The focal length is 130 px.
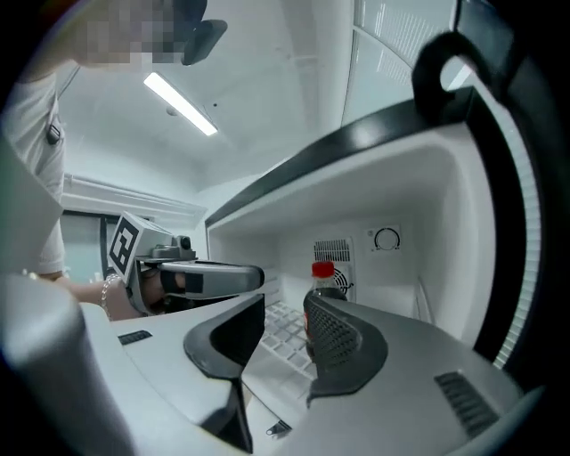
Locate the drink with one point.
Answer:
[321, 283]

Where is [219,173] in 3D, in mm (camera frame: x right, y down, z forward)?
(-1469, -1230, 2685)

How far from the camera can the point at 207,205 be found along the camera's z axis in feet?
8.87

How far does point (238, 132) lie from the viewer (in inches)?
87.23

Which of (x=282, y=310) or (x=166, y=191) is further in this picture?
(x=166, y=191)

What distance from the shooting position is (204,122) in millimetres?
1325

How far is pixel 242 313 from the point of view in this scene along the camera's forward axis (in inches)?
2.79

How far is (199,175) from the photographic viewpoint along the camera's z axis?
2.79 m

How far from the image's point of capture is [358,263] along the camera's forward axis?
9.89 inches

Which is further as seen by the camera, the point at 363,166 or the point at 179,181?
the point at 179,181

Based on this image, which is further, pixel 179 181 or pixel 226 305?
pixel 179 181

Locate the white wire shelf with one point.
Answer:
(290, 343)

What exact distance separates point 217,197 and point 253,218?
2.90 m

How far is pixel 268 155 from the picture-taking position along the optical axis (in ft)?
7.93

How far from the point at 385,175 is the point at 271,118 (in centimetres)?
278.5

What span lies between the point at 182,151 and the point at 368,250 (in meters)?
3.54

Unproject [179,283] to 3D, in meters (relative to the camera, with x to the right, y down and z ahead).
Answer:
(-0.098, 0.051, 0.100)

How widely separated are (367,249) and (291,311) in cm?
25.9

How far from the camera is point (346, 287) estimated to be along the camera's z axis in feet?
0.87
